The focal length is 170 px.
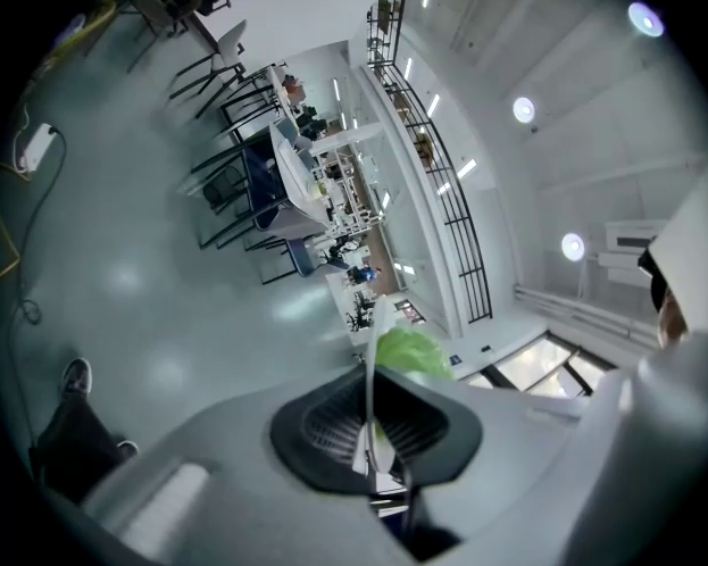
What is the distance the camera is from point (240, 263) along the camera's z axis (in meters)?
1.36

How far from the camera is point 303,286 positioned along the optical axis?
2.65 metres

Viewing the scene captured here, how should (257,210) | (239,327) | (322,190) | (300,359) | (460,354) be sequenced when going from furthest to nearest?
(460,354)
(300,359)
(322,190)
(239,327)
(257,210)

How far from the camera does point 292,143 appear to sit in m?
1.27

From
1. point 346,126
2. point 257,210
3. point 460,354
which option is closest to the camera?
point 257,210

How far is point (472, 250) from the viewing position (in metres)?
3.60

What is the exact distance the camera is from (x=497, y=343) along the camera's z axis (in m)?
2.91

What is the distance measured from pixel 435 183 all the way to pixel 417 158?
72.4 cm

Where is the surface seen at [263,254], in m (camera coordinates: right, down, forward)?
(-0.985, -0.313, 1.739)

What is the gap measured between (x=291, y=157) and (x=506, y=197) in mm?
5005

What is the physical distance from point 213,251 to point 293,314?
1.21 metres

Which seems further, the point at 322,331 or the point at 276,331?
the point at 322,331

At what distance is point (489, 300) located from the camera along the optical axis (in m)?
3.72

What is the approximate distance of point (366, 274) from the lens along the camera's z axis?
576.9 cm

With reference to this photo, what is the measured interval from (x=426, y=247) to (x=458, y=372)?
2729mm

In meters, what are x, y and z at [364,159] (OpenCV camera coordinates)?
(0.195, -2.683, 3.253)

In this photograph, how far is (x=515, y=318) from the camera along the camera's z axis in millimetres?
3245

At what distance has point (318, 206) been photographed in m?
1.62

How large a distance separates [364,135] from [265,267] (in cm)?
372.9

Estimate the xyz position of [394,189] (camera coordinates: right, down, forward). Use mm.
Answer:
(1244, -2921, 4842)

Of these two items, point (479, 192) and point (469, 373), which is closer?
point (469, 373)

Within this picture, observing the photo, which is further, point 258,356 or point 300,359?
point 300,359

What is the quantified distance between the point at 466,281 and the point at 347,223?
10.599ft
